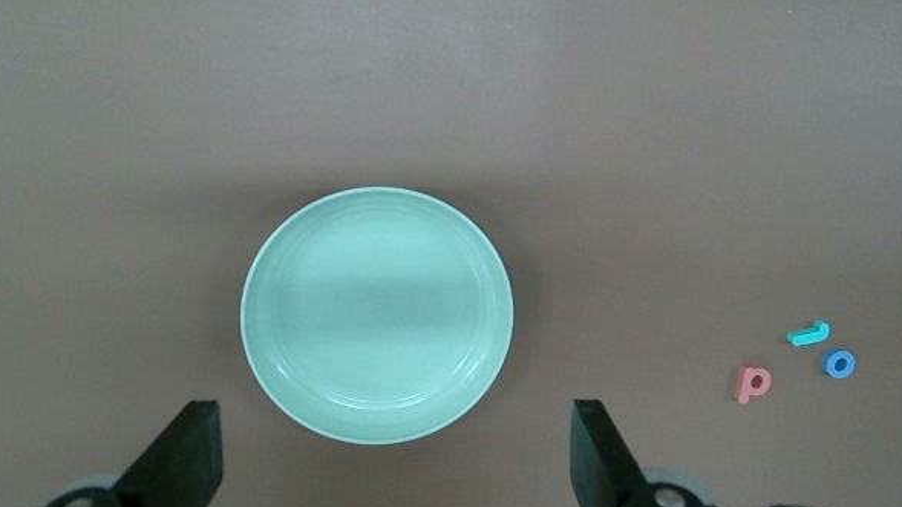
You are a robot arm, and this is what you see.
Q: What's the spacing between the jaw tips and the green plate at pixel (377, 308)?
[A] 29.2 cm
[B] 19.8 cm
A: A
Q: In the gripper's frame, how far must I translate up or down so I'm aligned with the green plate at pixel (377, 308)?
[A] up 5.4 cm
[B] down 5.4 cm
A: B
